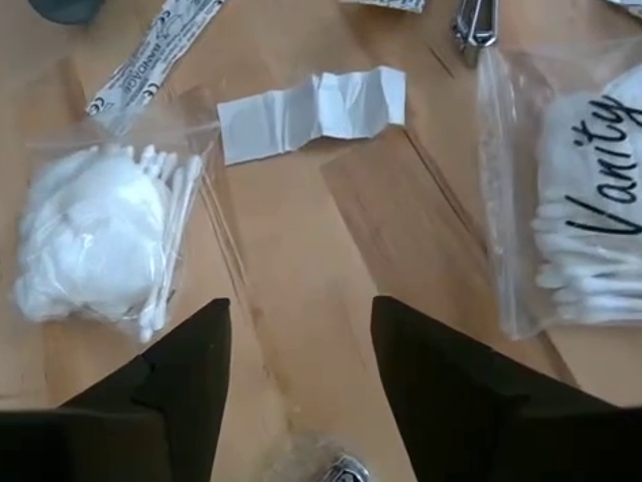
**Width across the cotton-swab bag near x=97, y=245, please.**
~6.7 centimeters

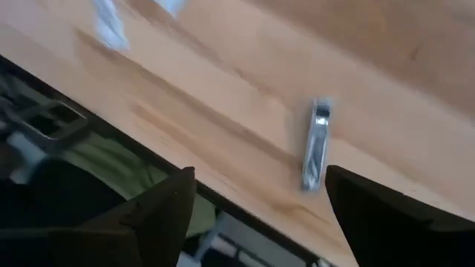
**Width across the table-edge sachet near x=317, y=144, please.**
~1.6 centimeters

